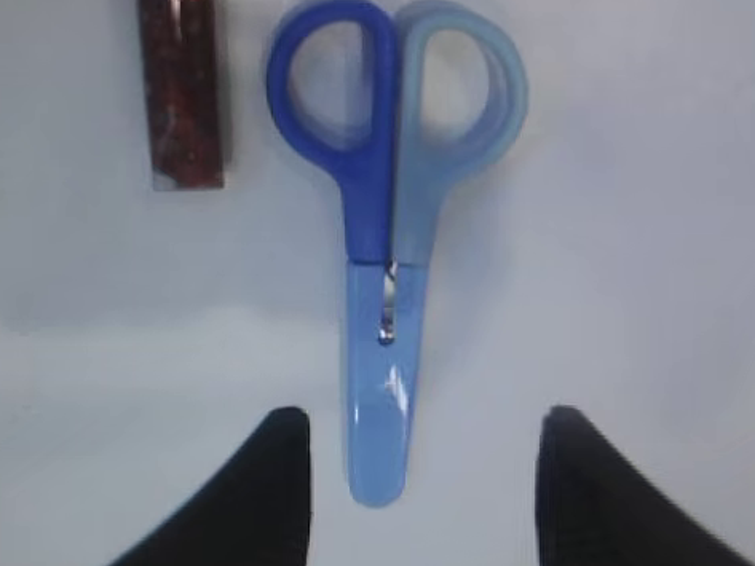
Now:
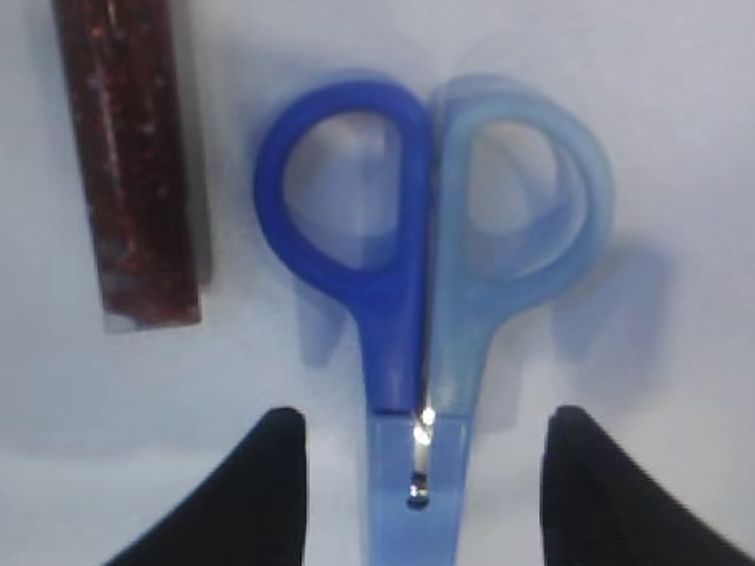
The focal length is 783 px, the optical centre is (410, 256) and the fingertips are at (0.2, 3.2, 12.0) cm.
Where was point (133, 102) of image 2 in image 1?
[184, 7]
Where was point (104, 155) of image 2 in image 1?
[161, 46]
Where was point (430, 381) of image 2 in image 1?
[395, 238]
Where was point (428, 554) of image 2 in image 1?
[395, 381]
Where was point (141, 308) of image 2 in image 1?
[180, 171]
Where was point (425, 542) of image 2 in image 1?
[392, 371]
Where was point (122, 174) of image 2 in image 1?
[173, 61]
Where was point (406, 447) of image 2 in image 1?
[377, 290]
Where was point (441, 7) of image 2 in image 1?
out of view
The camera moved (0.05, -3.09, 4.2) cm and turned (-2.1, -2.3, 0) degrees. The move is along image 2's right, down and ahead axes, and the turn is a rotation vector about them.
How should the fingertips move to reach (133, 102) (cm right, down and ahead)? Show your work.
In image 1: (184, 7)
Lens distortion: small
With the camera's turn undone = (184, 7) rotated by (2.1, 2.3, 0) degrees = (215, -22)
Disparity in y = -22 - 102 = -124 px
Pixels from centre = -22 - 256 = -278 px
Depth = (focal length * move down - pixels from centre * move ahead) / disparity = (783 * (-3.09) - (-278) * 4.2) / (-124) = (-2419.47 - (-1167.6)) / (-124) = -1251.87 / (-124) = 10.1 cm
Right of the camera = (x - centre x) * depth / focal length = (133 - 410) * 10.1 / 783 = -3.6 cm
Down from the camera = (y - centre y) * depth / focal length = (102 - 256) * 10.1 / 783 = -2.0 cm
From the fingertips = (right, down, depth) - fingertips = (-3.6, -2.0, 10.1) - (0.2, 3.2, 12.0) = (-3.8, -5.2, -1.9) cm
Is that point where the fingertips would close? no
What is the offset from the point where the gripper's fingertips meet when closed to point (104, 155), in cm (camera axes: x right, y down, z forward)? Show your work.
In image 1: (161, 46)
Lens distortion: small
With the camera's turn undone = (161, 46) rotated by (2.1, 2.3, 0) degrees = (193, 18)
Disparity in y = 18 - 155 = -137 px
Pixels from centre = 18 - 256 = -238 px
Depth = (focal length * move down - pixels from centre * move ahead) / disparity = (783 * (-3.09) - (-238) * 4.2) / (-137) = (-2419.47 - (-999.6)) / (-137) = -1419.87 / (-137) = 10.4 cm
Right of the camera = (x - centre x) * depth / focal length = (104 - 410) * 10.4 / 783 = -4.1 cm
Down from the camera = (y - centre y) * depth / focal length = (155 - 256) * 10.4 / 783 = -1.3 cm
From the fingertips = (right, down, depth) - fingertips = (-4.1, -1.3, 10.4) - (0.2, 3.2, 12.0) = (-4.3, -4.5, -1.6) cm
Is that point where the fingertips would close? no
